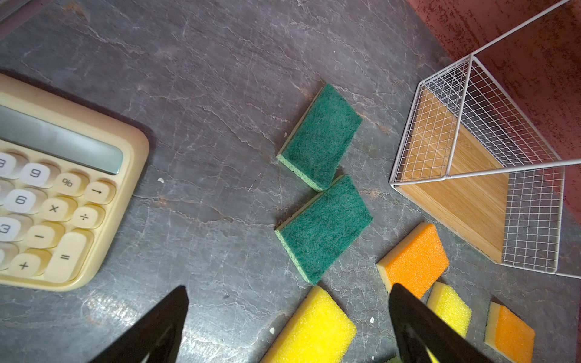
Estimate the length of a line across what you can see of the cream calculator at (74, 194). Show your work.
True span ≈ 13.5 cm
Edges: (74, 103), (74, 288)
Apparent span = 288 - 103 = 185 px
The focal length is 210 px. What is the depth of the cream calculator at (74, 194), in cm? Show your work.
Distance = focal length * true span / apparent span = 210 * 13.5 / 185 = 15.3 cm
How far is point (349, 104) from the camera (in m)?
0.276
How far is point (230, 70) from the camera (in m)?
0.239
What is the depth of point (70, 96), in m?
0.180
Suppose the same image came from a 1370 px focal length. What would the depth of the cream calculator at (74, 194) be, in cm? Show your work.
Distance = focal length * true span / apparent span = 1370 * 13.5 / 185 = 100.0 cm
